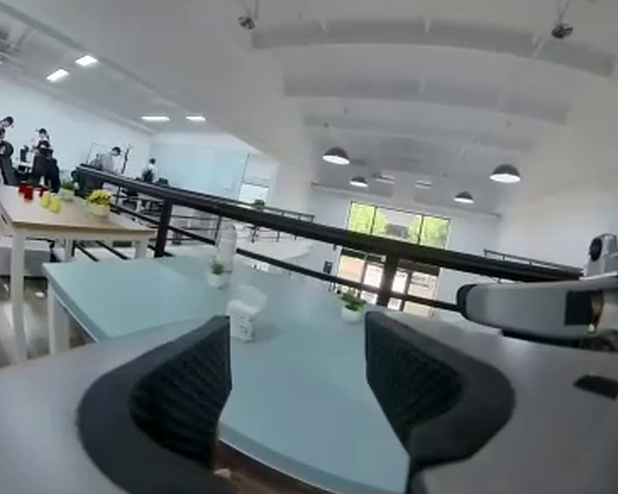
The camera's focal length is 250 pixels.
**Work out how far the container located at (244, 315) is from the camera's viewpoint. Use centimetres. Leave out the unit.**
55.1

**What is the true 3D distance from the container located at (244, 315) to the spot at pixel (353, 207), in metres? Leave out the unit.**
6.546

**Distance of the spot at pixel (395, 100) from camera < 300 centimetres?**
No

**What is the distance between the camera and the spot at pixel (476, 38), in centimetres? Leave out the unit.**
235.5

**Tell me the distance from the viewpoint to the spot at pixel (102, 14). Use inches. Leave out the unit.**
55.7

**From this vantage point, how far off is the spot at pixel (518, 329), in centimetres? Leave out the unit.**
12.9

